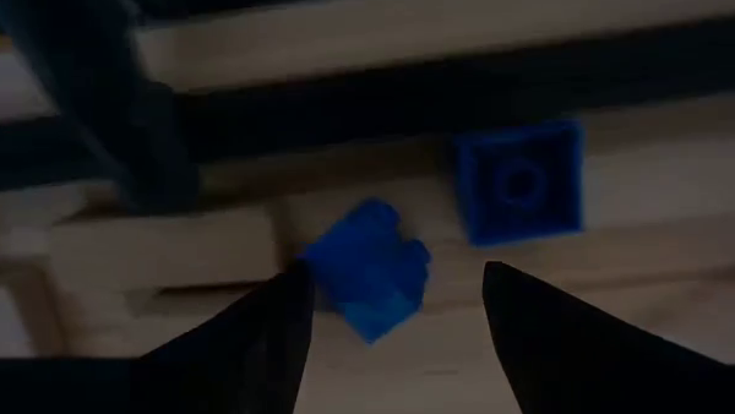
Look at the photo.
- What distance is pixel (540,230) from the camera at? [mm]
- about 115 millimeters
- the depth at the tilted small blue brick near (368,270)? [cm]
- about 10.7 centimeters
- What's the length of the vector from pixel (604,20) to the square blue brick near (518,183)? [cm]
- about 5.9 centimeters
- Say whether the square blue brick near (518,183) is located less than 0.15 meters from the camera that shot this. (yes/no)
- yes
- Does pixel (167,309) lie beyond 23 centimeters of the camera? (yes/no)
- no
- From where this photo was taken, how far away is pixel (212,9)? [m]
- about 0.123 meters
